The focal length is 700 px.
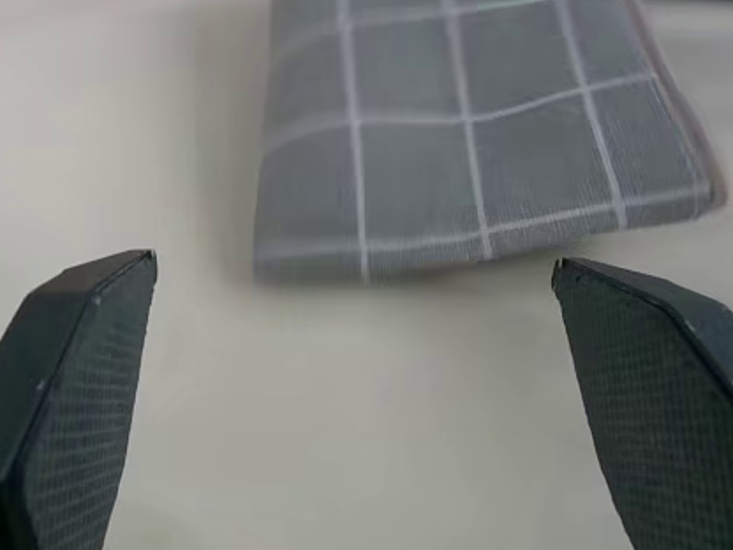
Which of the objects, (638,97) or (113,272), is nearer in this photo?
(113,272)

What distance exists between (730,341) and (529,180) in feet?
0.360

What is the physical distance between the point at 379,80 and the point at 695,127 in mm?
83

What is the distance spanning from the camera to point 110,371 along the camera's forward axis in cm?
7.7

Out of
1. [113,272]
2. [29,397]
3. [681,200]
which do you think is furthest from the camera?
[681,200]

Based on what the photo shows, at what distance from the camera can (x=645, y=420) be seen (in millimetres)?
79

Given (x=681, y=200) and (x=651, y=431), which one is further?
(x=681, y=200)

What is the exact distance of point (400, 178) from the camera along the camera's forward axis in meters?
0.183

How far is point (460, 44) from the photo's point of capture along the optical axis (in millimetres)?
203

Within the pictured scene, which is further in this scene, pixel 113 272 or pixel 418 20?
pixel 418 20

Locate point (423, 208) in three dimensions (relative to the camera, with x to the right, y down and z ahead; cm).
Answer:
(1.4, -1.7, 17.9)

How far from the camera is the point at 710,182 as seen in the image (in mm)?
174

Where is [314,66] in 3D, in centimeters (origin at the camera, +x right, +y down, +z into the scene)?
(-1.6, -6.2, 20.3)

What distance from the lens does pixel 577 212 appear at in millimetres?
173

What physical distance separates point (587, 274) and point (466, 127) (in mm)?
99

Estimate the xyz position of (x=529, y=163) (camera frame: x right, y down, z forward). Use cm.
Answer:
(4.1, -2.9, 18.2)

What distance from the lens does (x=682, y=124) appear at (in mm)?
183

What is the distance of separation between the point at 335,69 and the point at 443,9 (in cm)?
3.9

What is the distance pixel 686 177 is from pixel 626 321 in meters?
0.105

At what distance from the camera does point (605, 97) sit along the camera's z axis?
0.615ft

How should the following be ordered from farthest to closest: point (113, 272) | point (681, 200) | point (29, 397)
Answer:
1. point (681, 200)
2. point (113, 272)
3. point (29, 397)

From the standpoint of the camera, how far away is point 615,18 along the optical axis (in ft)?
0.657

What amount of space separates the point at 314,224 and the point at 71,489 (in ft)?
0.393
